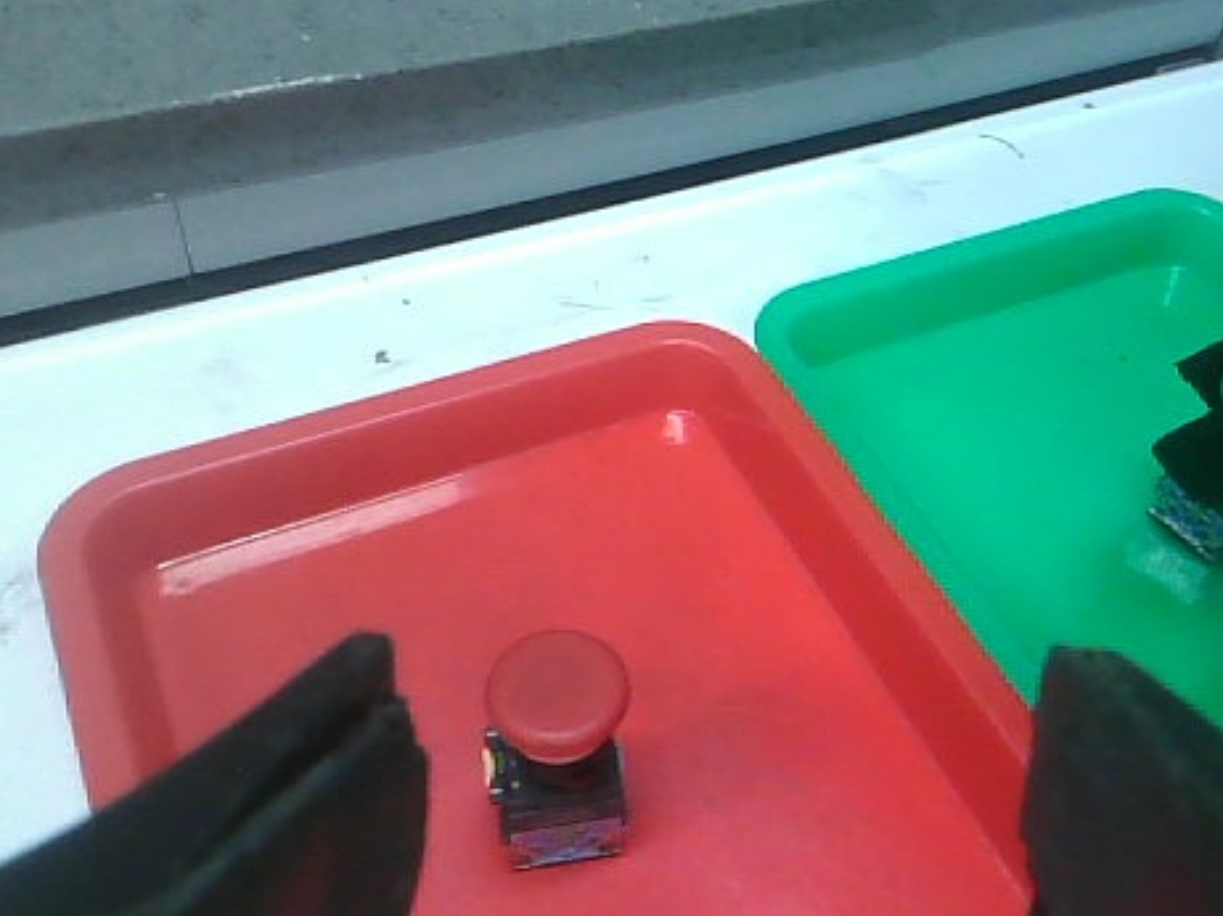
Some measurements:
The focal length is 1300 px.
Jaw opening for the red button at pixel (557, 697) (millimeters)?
~37 mm
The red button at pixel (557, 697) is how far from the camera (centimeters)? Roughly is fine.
~34 cm
